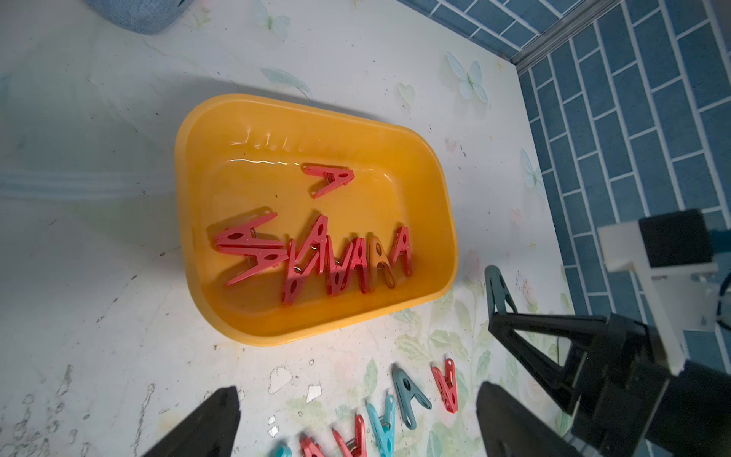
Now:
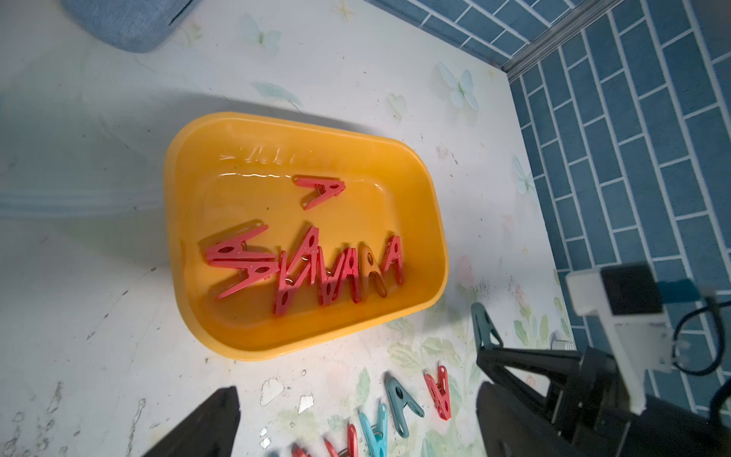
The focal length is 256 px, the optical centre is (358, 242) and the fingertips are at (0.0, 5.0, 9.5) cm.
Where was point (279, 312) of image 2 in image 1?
[287, 300]
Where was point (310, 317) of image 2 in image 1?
[319, 306]
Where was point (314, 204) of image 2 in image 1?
[323, 193]
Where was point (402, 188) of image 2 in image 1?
[411, 178]
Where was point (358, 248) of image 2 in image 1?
[367, 239]
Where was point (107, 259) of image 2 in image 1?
[116, 243]
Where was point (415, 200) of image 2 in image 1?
[424, 190]
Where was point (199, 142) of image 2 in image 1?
[209, 125]
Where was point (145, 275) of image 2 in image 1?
[154, 259]
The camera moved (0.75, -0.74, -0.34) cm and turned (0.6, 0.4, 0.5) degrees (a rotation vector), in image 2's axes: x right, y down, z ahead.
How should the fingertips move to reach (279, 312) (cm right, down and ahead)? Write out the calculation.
In image 1: (287, 300)
Lens distortion: small
With the camera's turn undone = (287, 300) rotated by (-0.6, -0.4, -0.5) degrees = (285, 304)
Parallax in y = 304 − 312 = -8 px, too small to triangulate
Estimated depth ≈ 23.1 cm
Right of the camera ≈ -7.1 cm
Down from the camera ≈ 5.8 cm
Offset = (right, down, depth) − fingertips = (-7.1, 5.8, 23.1) − (0.0, 5.0, 9.5) = (-7.1, 0.8, 13.6) cm
Between the fingers? no
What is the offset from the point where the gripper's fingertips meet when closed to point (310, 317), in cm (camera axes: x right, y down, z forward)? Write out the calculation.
In image 1: (319, 306)
Lens distortion: small
With the camera's turn undone = (319, 306) rotated by (-0.6, -0.4, -0.5) degrees = (318, 309)
Parallax in x = 318 − 310 = 8 px, too small to triangulate
Estimated depth ≈ 24.4 cm
Right of the camera ≈ -4.5 cm
Down from the camera ≈ 6.7 cm
Offset = (right, down, depth) − fingertips = (-4.5, 6.7, 24.4) − (0.0, 5.0, 9.5) = (-4.5, 1.7, 14.9) cm
Between the fingers? no
